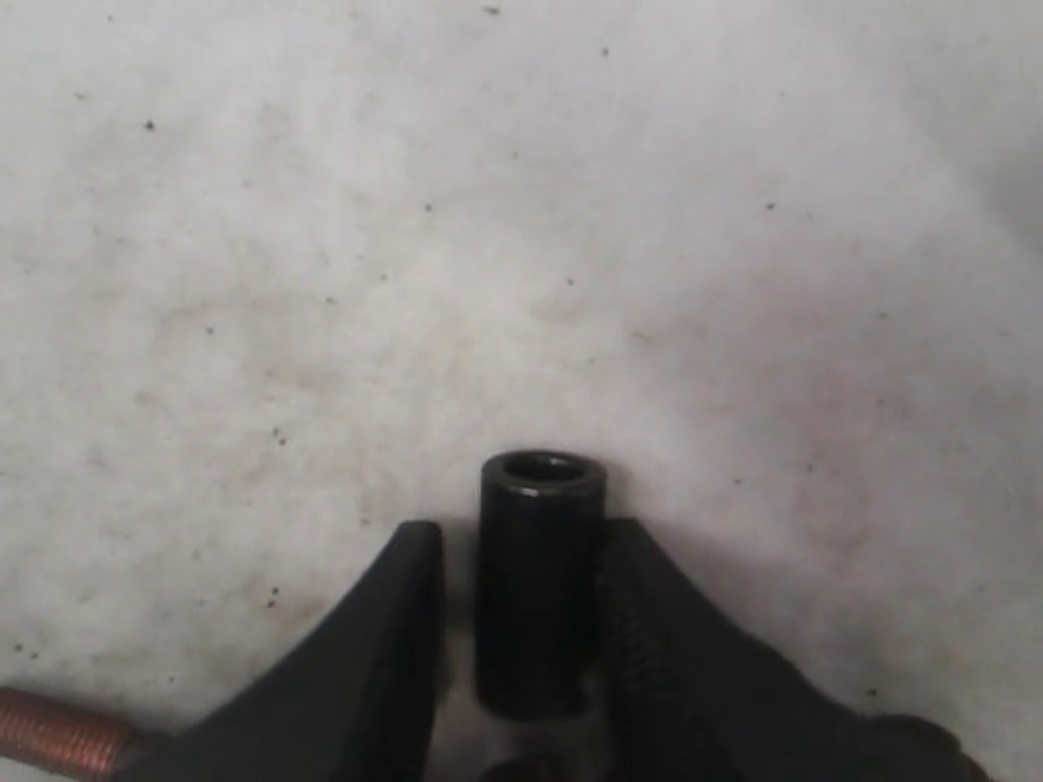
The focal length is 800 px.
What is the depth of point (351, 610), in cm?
8.9
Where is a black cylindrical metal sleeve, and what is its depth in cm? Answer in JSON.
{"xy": [538, 605], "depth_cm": 10.7}
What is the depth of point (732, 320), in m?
0.114
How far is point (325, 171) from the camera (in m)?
0.115
